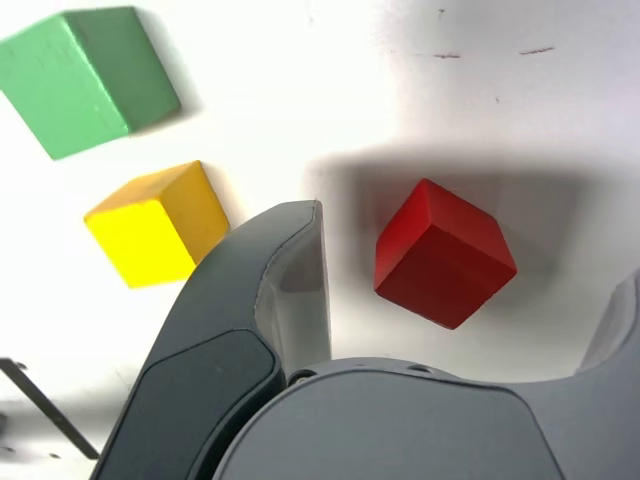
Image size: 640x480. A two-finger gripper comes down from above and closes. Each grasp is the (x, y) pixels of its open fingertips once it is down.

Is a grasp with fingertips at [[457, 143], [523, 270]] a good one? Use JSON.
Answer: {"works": false, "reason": "slips"}

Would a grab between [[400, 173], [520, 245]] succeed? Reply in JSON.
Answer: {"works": true}

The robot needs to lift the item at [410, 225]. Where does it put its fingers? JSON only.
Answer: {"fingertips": [[357, 186], [515, 280]]}

